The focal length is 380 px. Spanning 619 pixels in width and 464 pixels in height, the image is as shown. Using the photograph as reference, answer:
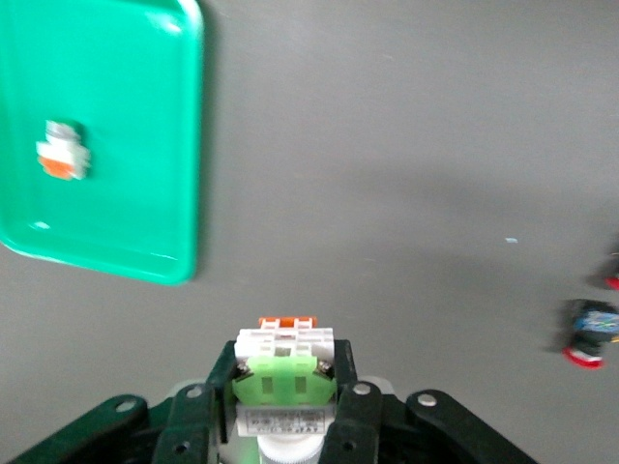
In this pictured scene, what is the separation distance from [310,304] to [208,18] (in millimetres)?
344

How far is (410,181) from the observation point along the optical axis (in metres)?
0.410

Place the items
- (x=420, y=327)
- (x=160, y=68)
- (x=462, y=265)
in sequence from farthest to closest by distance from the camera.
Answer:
1. (x=420, y=327)
2. (x=462, y=265)
3. (x=160, y=68)

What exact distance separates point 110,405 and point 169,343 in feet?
1.578

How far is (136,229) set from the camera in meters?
0.481

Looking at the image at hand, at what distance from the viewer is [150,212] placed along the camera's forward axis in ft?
1.535

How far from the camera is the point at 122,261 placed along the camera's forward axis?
47.9 cm

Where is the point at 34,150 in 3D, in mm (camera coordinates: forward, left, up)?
(457, 342, 106)

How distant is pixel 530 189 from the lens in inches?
15.59

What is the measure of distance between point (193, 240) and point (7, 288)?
1.093 feet

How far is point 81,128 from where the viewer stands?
437mm

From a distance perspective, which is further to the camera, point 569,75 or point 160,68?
point 160,68

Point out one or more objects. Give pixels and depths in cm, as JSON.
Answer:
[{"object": "white button", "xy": [283, 371], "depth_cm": 13.2}]

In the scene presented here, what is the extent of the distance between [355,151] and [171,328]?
0.361m

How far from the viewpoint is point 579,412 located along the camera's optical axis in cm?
49.9

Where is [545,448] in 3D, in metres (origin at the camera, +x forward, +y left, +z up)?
(0.531, -0.332, -0.303)

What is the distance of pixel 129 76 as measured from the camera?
0.406m

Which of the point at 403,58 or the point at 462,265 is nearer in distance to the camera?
the point at 403,58
